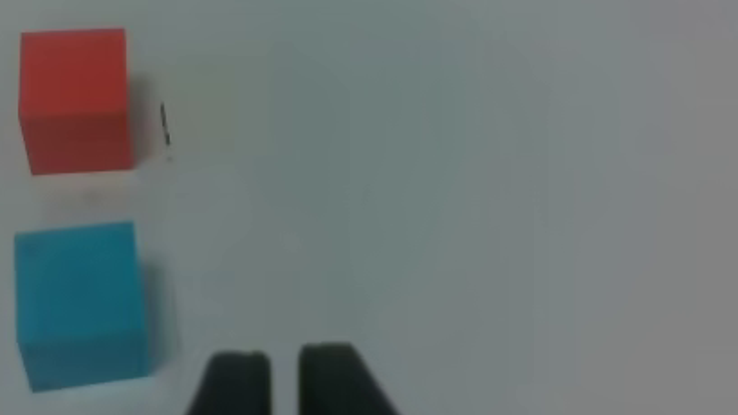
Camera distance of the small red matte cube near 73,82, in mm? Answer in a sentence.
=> The z-distance from the camera to the small red matte cube near 73,82 is 396 millimetres.
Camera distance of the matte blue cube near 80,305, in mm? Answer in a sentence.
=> The z-distance from the camera to the matte blue cube near 80,305 is 346 millimetres.
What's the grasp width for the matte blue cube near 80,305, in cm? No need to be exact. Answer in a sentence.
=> The real-world width of the matte blue cube near 80,305 is close to 4 centimetres.
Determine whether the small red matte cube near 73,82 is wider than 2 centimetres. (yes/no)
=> yes
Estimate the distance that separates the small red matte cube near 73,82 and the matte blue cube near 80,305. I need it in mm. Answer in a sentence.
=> The distance separating the small red matte cube near 73,82 and the matte blue cube near 80,305 is roughly 90 millimetres.
